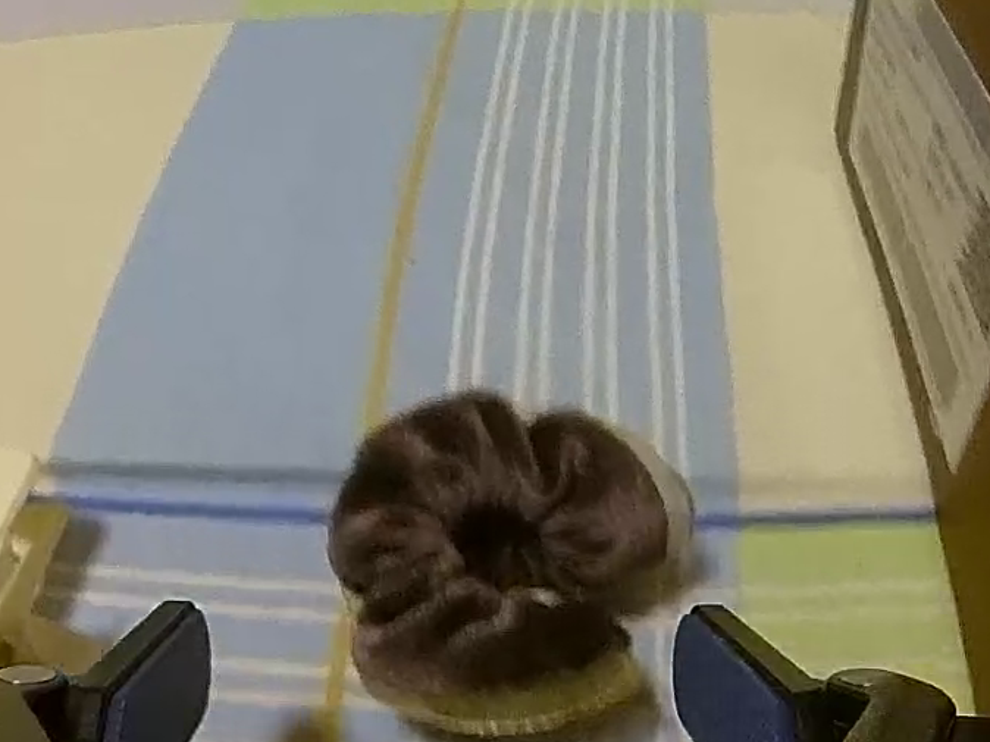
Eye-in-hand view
In the real world, how wide is the dark scrunchie? Measure in centimeters.
5.5 cm
How far does the camera sit from the dark scrunchie? Measure in centimeters.
17.9 cm
